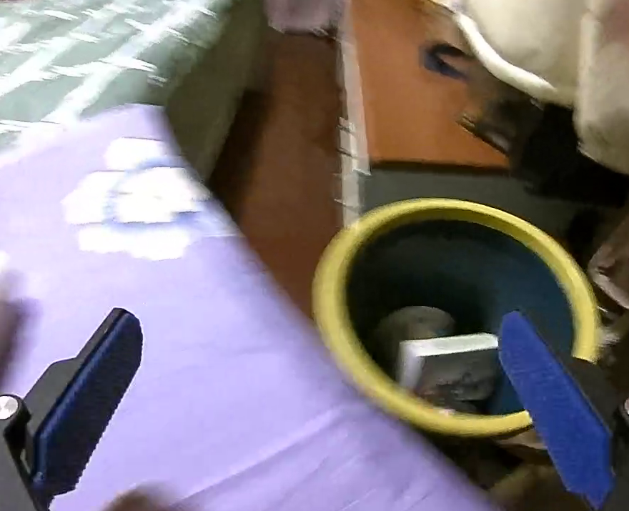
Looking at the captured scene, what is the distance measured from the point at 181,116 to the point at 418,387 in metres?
0.883

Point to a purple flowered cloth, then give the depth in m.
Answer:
(247, 422), 0.212 m

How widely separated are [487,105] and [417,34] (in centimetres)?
56.3

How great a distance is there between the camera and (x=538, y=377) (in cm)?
9.3

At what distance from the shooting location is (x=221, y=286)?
0.272 metres

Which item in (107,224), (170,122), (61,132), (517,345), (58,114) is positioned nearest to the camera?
(517,345)

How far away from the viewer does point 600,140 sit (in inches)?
11.98

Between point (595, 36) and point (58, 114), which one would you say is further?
point (58, 114)

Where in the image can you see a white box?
(444, 356)

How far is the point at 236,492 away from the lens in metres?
0.185

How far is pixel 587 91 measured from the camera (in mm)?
289

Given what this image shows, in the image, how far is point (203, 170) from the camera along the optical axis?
1191 millimetres

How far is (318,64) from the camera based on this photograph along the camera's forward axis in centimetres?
235.2

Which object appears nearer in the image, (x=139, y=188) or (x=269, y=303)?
(x=269, y=303)

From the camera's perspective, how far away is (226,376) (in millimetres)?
230

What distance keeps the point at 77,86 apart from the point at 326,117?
1293mm

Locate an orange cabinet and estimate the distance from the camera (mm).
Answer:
[404, 92], 836 mm

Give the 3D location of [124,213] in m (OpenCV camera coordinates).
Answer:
(-0.144, -0.029, 0.309)

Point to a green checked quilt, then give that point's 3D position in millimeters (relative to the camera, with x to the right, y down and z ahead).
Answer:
[34,59], at (-809, -530, 980)

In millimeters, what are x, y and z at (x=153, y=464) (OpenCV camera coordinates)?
(-79, 107, 192)

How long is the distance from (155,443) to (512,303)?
352mm
